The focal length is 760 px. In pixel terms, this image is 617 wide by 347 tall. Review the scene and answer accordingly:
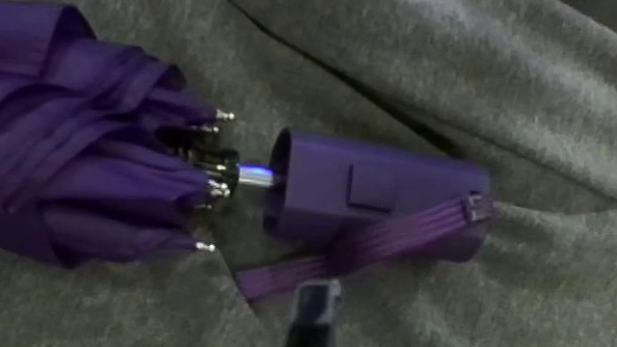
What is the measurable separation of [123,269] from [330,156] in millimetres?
79

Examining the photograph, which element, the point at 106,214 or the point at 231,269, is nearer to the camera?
the point at 106,214

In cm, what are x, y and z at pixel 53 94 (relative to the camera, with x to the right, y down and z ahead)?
(-6.8, -2.1, 21.9)

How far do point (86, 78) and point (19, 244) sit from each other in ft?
0.169

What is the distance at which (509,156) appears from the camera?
28.2cm

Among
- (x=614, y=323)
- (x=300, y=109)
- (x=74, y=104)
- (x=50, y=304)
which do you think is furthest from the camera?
(x=614, y=323)

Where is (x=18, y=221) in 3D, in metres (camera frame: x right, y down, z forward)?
(-0.077, 0.014, 0.218)

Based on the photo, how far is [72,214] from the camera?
0.220 meters

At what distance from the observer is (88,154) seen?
21.7 centimetres

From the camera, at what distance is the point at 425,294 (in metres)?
0.283

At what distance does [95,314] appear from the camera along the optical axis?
25.8 cm

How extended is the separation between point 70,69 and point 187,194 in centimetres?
4.8

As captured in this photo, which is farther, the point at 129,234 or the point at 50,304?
the point at 50,304

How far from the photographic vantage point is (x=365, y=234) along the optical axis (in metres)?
0.241

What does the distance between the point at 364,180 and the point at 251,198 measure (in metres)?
0.042

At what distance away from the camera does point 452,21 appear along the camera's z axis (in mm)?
277

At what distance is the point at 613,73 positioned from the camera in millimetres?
296

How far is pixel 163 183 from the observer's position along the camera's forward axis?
0.726 ft

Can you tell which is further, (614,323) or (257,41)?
(614,323)

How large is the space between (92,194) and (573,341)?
19.3 cm

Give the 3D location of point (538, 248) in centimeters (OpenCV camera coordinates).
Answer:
(9.1, 2.9, 29.1)

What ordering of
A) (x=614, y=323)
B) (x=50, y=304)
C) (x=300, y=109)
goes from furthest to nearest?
(x=614, y=323) > (x=300, y=109) > (x=50, y=304)
